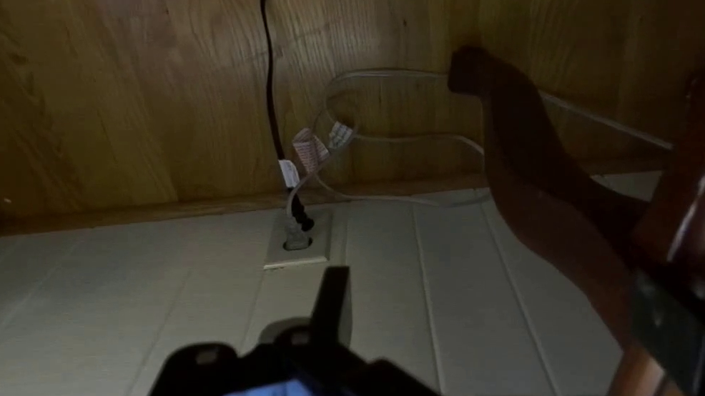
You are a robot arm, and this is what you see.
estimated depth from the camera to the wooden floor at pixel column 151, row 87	62.2 cm
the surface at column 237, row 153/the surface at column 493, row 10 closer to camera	The surface at column 493, row 10
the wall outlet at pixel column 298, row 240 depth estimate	57.9 cm
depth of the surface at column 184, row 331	48.4 cm
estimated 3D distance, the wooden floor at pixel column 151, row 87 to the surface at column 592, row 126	52.1 cm
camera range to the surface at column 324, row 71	60.4 cm
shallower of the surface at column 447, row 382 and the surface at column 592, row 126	The surface at column 447, row 382
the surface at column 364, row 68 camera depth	60.1 cm
